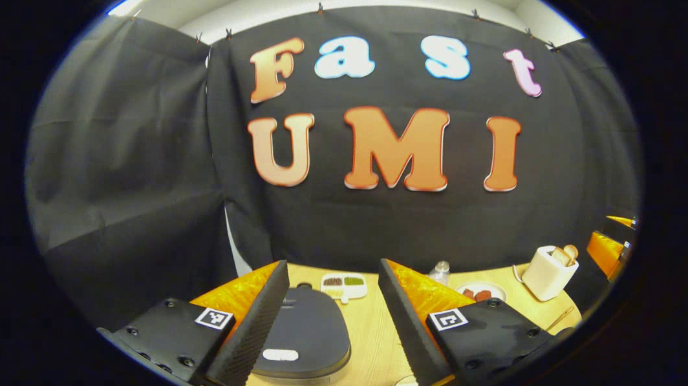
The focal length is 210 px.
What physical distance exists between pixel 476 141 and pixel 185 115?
120.6 cm

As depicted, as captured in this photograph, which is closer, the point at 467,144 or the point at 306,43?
the point at 467,144

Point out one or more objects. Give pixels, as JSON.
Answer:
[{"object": "white chopstick holder", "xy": [548, 272]}, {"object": "rice cooker", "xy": [301, 334]}]

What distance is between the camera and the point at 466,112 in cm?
54.7

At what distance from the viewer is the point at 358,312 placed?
0.509 metres

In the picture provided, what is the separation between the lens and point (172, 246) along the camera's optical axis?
1.956 feet

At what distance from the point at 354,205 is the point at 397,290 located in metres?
0.636

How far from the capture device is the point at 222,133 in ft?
2.852

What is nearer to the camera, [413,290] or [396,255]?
[413,290]

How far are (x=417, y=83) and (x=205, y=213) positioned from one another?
3.557 feet

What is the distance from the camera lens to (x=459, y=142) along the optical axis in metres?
0.577

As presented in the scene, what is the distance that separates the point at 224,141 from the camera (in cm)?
88.1

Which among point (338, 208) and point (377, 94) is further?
point (338, 208)

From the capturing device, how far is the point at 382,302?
1.813 ft

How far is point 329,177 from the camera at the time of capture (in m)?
0.750

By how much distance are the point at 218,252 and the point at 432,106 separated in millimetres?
1237

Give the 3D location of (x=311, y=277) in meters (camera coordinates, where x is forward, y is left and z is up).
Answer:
(0.723, 0.120, -0.368)

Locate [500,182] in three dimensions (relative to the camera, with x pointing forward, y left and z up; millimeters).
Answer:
(549, -530, 31)
